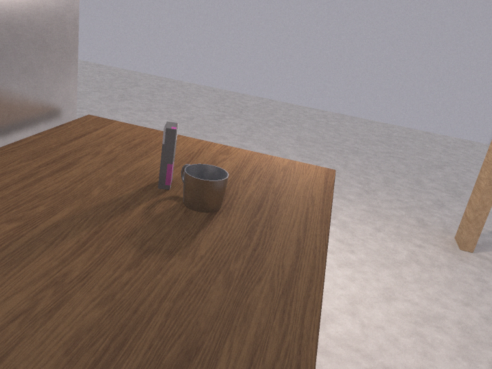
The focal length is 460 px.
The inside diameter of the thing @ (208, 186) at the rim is 82 mm.
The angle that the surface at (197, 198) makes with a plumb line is 5 degrees.
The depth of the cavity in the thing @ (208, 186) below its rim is 60 mm.
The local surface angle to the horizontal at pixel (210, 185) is 89 degrees.
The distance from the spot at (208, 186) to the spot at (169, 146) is 128 mm.
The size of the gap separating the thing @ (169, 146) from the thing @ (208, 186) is 18 mm.
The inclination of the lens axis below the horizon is 22 degrees.
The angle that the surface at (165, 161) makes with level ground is 90 degrees.
